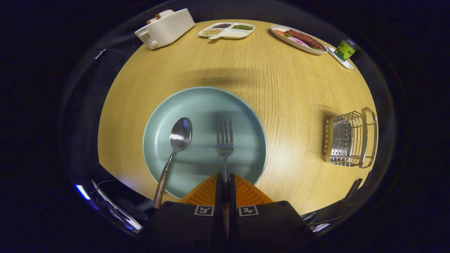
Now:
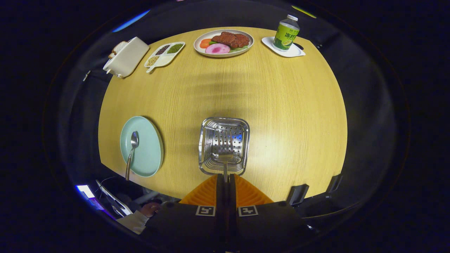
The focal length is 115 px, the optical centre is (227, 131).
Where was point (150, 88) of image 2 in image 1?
[217, 57]
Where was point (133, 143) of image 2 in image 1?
[176, 139]
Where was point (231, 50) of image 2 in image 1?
[310, 47]
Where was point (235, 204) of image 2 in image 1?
on the gripper
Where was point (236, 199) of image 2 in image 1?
on the gripper
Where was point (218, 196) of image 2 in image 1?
on the gripper
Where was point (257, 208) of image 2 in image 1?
on the gripper
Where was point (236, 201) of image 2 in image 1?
on the gripper
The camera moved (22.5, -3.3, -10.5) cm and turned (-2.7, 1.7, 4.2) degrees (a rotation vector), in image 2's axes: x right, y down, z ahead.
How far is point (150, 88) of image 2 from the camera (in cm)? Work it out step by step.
Match in image 1: (217, 57)
Lens distortion: too large to triangulate
Depth by eye ≈ 31.2 cm
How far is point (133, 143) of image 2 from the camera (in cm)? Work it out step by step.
Match in image 1: (176, 139)
Lens distortion: too large to triangulate
Depth by eye ≈ 28.9 cm
